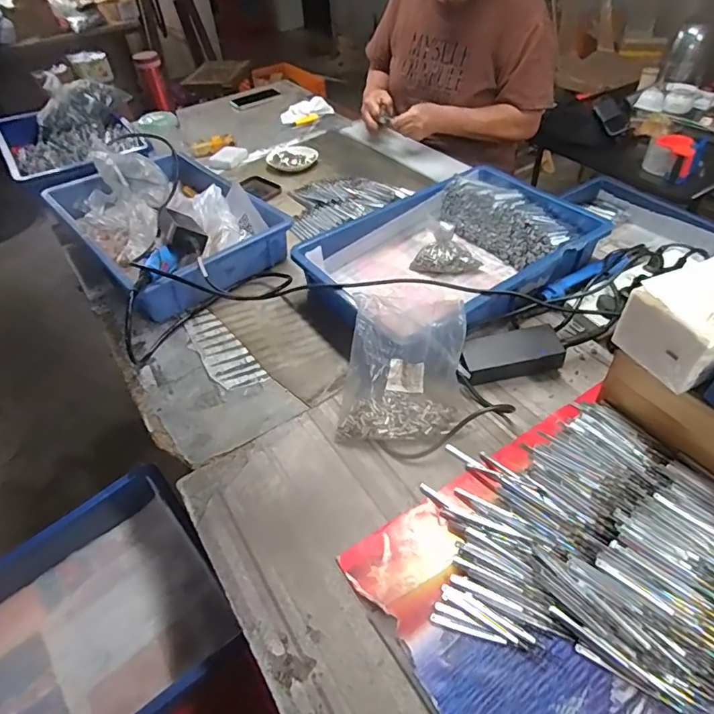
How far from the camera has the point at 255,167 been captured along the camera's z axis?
112.7 cm

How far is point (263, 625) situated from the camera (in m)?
0.458

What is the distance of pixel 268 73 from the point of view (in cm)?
247.3

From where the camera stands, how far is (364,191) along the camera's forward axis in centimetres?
95.2

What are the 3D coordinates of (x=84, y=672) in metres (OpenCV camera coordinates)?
(-0.323, 0.374, 0.579)

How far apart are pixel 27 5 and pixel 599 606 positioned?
8.819 feet

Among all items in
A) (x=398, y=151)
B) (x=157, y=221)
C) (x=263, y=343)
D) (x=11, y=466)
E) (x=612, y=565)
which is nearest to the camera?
(x=612, y=565)

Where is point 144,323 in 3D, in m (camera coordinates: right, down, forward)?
(-0.340, -0.053, 0.782)

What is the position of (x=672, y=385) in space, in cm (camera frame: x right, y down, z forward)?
(31.9, 2.9, 49.4)

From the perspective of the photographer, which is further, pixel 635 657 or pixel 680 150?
pixel 680 150

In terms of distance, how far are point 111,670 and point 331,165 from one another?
100.2 cm

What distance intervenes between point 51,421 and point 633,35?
2855mm

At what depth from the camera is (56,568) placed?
654mm

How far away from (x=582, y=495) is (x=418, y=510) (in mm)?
169

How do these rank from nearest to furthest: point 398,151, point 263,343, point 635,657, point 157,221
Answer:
point 635,657 < point 263,343 < point 157,221 < point 398,151

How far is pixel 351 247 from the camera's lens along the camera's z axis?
81.3cm

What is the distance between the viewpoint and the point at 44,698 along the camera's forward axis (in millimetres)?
559

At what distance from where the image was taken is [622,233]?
44.21 inches

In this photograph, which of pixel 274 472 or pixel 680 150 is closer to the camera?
pixel 274 472

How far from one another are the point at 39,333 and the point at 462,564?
1.711m

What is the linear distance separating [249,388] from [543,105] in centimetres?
88.9

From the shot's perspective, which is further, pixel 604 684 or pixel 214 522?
pixel 214 522

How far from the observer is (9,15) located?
6.314 feet
